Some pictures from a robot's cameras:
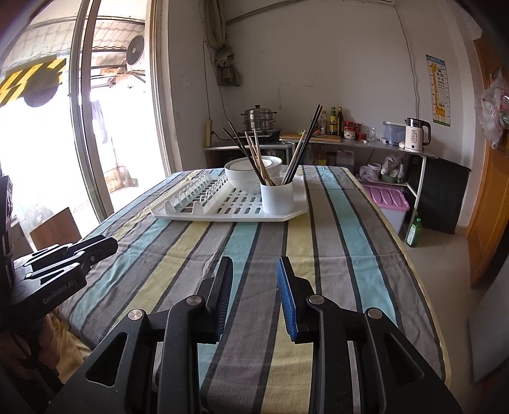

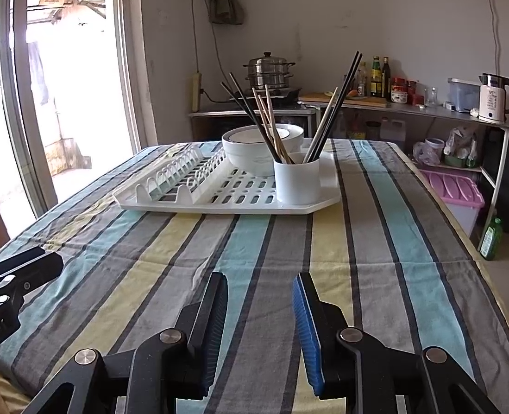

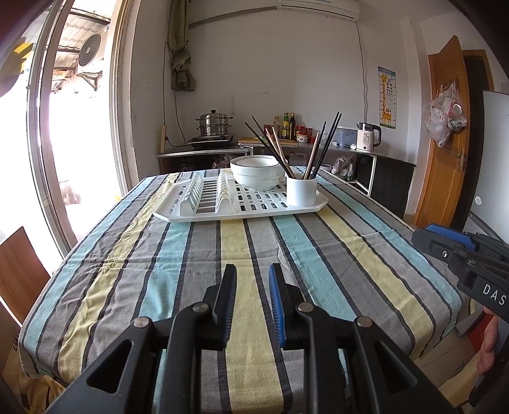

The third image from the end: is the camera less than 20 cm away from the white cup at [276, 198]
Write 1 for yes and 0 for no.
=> 0
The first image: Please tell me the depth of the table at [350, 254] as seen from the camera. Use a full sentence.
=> The estimated depth of the table at [350, 254] from the camera is 27.9 cm.
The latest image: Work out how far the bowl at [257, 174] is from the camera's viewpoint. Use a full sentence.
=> In camera coordinates, the bowl at [257, 174] has a depth of 45.9 cm.
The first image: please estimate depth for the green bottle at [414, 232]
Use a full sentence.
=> The distance from the camera to the green bottle at [414, 232] is 112.5 cm.
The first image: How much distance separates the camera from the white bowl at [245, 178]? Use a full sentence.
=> The white bowl at [245, 178] appears at a camera distance of 46.6 cm.
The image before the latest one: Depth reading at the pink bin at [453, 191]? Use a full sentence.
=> The z-distance from the camera to the pink bin at [453, 191] is 122.6 cm.
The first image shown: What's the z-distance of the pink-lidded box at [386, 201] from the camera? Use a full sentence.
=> In camera coordinates, the pink-lidded box at [386, 201] has a depth of 121.3 cm.
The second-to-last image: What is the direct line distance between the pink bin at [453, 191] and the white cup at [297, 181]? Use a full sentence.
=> The distance separating the pink bin at [453, 191] and the white cup at [297, 181] is roughly 128.3 cm.
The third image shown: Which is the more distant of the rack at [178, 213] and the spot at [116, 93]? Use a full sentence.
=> In terms of distance to the camera, between the rack at [178, 213] and the spot at [116, 93] the larger belongs to the spot at [116, 93].
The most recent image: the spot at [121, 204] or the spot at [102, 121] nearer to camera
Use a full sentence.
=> Weighing the spot at [121, 204] against the spot at [102, 121] for camera distance, the nearer is the spot at [121, 204].
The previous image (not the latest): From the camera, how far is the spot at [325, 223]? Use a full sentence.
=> The photo places the spot at [325, 223] at a depth of 37.5 cm.
